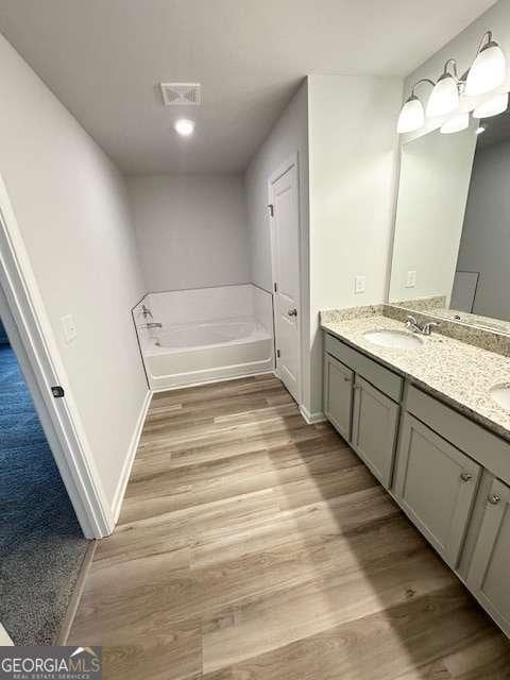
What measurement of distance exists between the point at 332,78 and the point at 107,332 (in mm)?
2163

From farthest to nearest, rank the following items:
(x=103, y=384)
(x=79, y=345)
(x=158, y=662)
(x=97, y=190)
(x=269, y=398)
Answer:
(x=269, y=398), (x=97, y=190), (x=103, y=384), (x=79, y=345), (x=158, y=662)

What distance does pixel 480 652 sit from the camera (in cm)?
97

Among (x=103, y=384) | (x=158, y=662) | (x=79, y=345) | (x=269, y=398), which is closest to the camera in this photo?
(x=158, y=662)

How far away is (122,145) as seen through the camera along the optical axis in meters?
2.33

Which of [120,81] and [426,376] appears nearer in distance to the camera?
[426,376]

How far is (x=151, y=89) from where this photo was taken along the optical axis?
1.58m

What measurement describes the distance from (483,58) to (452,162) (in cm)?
49

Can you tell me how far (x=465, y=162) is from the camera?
58.0 inches

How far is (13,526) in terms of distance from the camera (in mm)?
1529

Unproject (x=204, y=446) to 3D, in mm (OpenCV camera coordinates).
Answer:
(-396, 839, 2092)

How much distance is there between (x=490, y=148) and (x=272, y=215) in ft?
5.04

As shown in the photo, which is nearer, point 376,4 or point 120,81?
point 376,4

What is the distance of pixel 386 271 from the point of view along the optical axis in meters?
2.01

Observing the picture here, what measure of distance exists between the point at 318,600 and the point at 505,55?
2.56 meters

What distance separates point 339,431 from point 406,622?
1.03 meters

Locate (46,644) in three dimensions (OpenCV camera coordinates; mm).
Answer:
(-825, 1202, 1052)

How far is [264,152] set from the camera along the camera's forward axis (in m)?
2.52

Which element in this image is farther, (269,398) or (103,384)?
(269,398)

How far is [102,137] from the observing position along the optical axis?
7.06 feet

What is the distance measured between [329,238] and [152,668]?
2280 millimetres

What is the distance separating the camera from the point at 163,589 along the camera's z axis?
122cm

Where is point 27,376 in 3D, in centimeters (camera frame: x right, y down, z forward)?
(-99, 16, 116)
